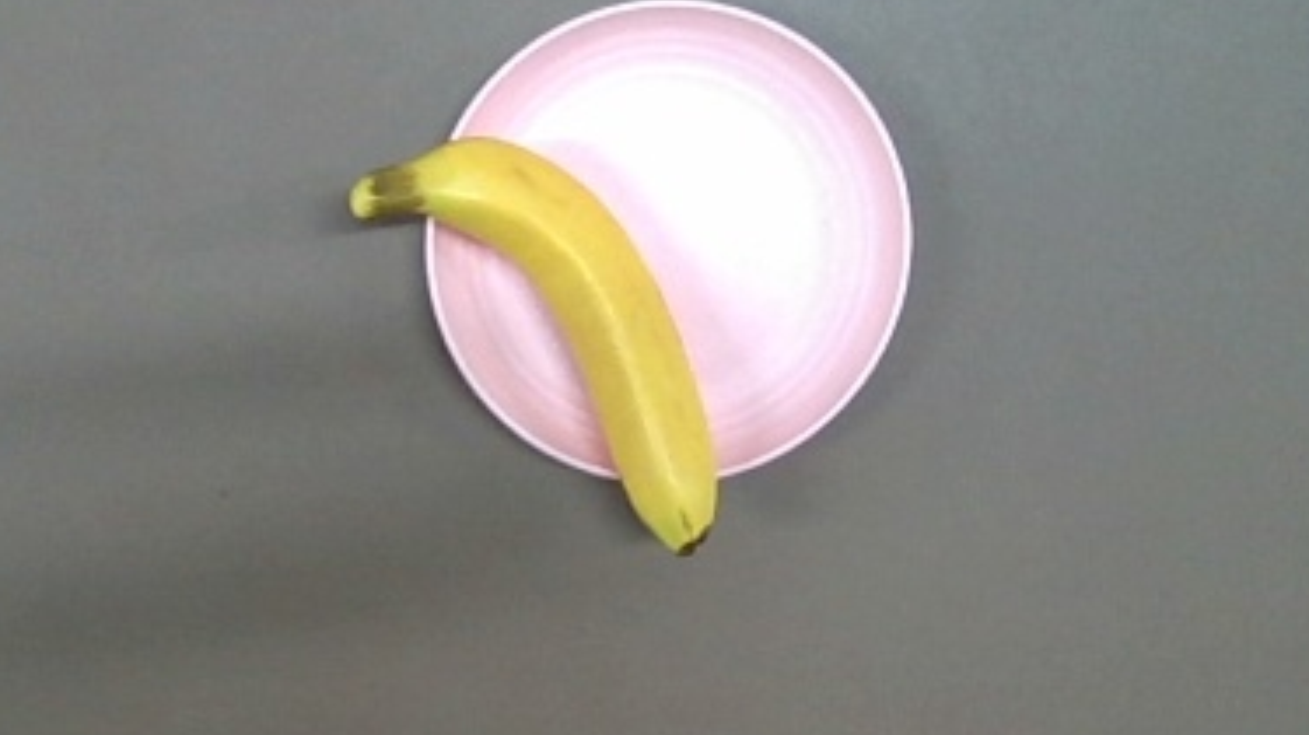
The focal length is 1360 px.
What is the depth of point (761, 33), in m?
0.54
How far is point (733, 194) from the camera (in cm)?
56.2
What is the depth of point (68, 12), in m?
0.57
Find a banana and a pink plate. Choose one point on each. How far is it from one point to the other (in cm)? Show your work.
Banana: pixel (481, 187), depth: about 52.8 cm
Pink plate: pixel (736, 152), depth: about 55.8 cm
Difference across the image: about 10.6 cm
Depth difference = 55.8 - 52.8 = 3.0 cm
Distance = sqrt(difference across the image^2 + depth difference^2) = sqrt(10.6^2 + 3.0^2) = 11.0 cm
